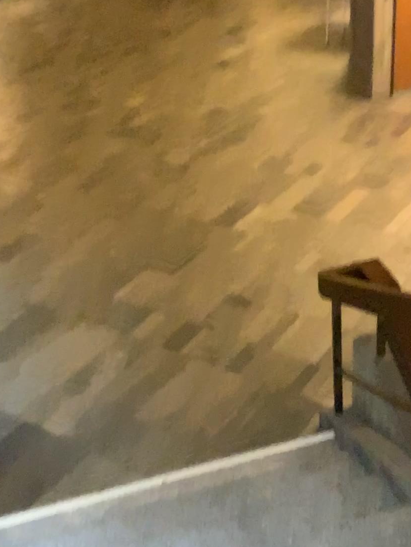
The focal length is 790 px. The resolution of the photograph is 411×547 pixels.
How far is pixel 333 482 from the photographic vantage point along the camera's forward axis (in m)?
3.45

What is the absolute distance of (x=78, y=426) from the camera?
448cm

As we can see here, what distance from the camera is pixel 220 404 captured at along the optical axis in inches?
177

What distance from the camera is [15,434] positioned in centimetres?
449

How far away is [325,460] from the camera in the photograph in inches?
147

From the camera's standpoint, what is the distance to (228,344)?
4.97m

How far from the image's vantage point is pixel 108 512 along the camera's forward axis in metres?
3.64
